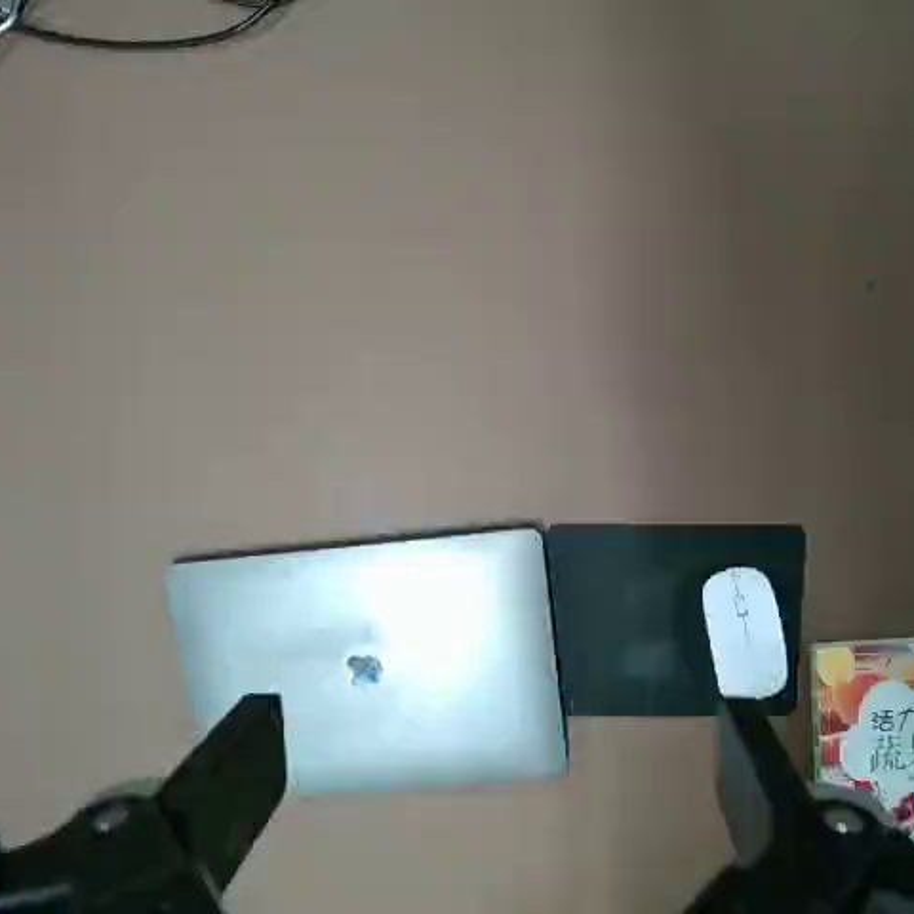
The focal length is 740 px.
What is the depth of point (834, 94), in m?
0.54
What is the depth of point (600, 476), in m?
0.58
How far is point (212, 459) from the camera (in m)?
0.58
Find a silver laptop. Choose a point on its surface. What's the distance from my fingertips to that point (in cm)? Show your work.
Where the fingertips would meet: at (506, 707), depth ≈ 15.6 cm
Silver laptop: at (404, 652), depth ≈ 59.5 cm
Ahead = object depth - fingertip depth = 59.5 - 15.6 = 43.9 cm
Right of the fingertips ≈ -10.6 cm
Down from the fingertips ≈ 9.8 cm
Distance = √(ahead² + right² + down²) = √(43.9² + (-10.6)² + 9.8²) = 46.2 cm
